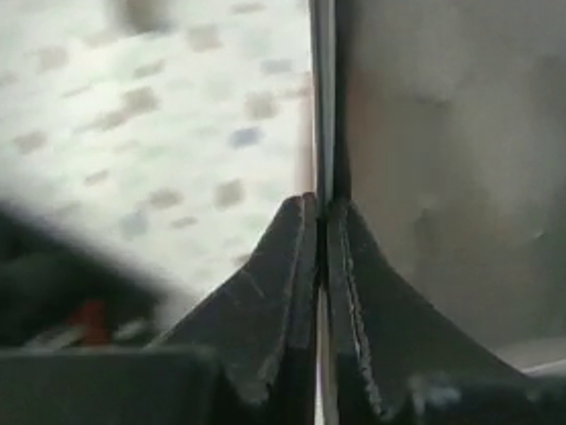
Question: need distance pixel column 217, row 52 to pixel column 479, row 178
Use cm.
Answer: Around 40 centimeters.

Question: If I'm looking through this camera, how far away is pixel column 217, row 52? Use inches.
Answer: Estimated at 21 inches.

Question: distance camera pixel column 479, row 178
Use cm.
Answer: 16 centimeters, roughly.

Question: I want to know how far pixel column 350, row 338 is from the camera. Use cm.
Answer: I'd estimate 8 centimeters.

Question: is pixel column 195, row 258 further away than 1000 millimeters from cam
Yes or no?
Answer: No

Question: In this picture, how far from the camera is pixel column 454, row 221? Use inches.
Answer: 7 inches.

